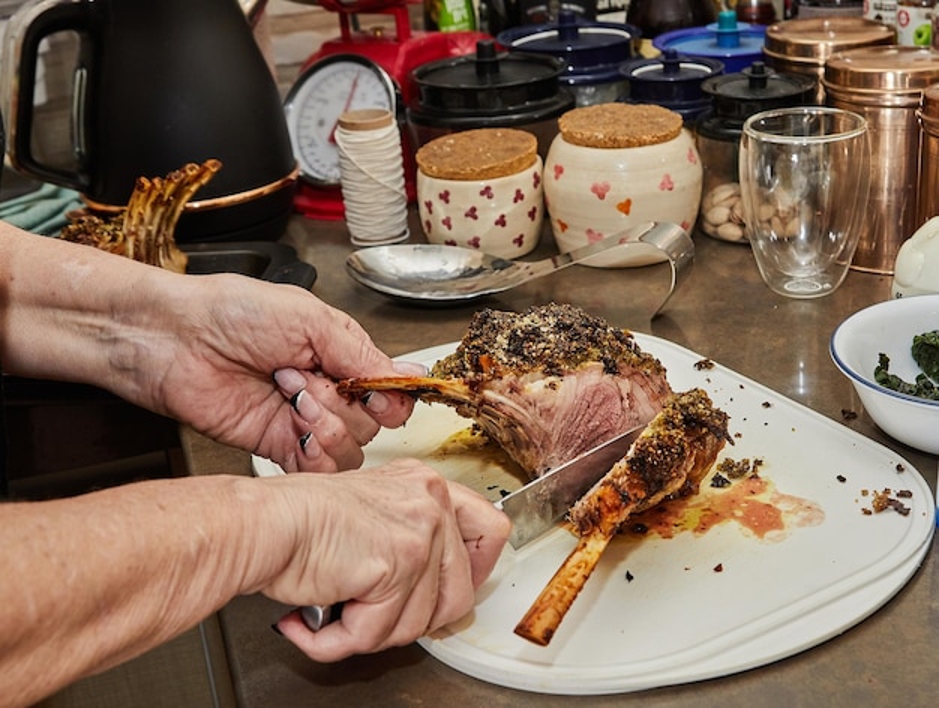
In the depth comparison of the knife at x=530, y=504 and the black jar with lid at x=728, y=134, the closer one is the knife.
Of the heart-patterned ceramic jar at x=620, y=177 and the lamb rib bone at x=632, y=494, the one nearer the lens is the lamb rib bone.
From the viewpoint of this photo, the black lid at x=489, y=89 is 122 centimeters away.
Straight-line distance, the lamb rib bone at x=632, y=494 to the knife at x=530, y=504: 5 centimeters.
